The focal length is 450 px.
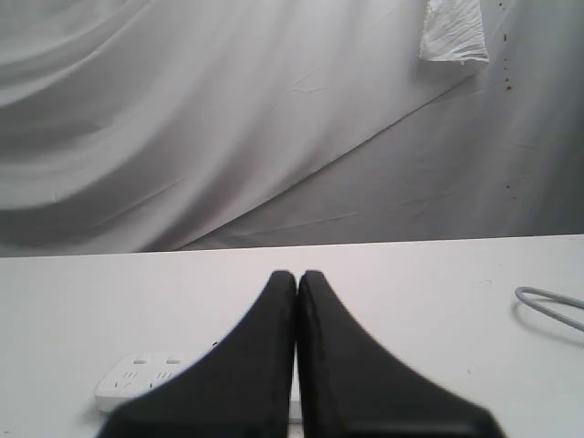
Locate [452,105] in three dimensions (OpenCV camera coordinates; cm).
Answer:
(38.6, -22.5, 108.7)

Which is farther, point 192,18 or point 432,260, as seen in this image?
point 192,18

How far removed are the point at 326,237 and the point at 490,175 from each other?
460mm

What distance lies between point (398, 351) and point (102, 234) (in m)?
1.237

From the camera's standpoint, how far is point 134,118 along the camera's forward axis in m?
1.287

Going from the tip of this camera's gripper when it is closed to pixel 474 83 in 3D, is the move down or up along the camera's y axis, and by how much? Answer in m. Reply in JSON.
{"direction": "up", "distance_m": 0.304}

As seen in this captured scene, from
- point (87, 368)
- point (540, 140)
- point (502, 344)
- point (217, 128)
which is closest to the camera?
point (502, 344)

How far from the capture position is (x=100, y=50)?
1241 mm

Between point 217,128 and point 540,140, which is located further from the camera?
point 217,128

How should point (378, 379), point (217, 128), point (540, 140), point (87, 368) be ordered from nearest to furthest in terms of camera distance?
point (378, 379) < point (87, 368) < point (540, 140) < point (217, 128)

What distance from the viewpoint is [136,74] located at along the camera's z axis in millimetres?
1238

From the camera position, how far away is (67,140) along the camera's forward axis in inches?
53.86

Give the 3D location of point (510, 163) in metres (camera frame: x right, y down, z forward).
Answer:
(0.531, -0.085, 1.098)

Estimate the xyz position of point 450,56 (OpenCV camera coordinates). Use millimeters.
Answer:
(349, -314, 995)

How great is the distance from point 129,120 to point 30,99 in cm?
32.3

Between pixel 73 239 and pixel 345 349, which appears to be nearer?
pixel 345 349

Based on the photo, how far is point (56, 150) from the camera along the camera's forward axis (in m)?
1.394

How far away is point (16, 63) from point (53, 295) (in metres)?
0.858

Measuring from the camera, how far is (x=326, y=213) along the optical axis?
49.81 inches

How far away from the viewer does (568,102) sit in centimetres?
102.2

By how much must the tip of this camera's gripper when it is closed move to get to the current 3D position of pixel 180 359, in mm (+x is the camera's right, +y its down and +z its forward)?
(-122, 139, 370)

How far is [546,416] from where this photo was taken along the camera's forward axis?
36.1 cm

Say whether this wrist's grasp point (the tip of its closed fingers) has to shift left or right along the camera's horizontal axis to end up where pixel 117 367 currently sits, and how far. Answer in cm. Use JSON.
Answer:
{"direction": "left", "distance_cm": 19.3}

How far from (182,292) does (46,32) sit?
3.178ft

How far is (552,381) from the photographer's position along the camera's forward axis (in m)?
0.393

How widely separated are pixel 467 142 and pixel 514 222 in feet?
0.779

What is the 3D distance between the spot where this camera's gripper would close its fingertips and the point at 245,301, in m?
0.527
